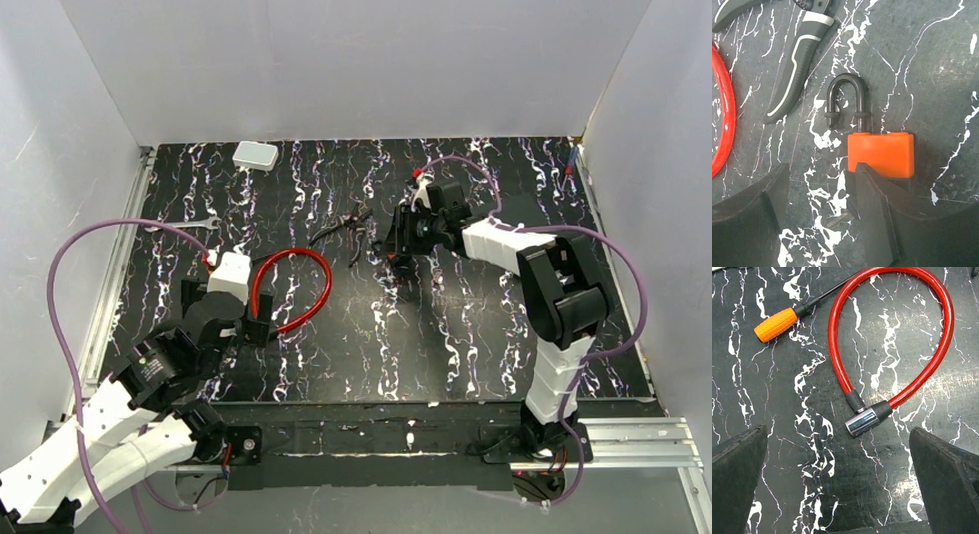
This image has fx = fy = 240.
Q: Does the TCP fall short of the black shackle located at 846,94 after 0.03 m along its heading? Yes or no?
A: yes
Q: Sideways move to line up with the key located at 840,218, please. Measure in m.
A: right: 0.019
Q: What's the distance from my viewpoint to the key located at 840,218? Measure in m. Digits only.
A: 0.194
Q: Compute the depth of the orange padlock located at 880,154 in camera coordinates. Measure in m. Digits only.
A: 0.147
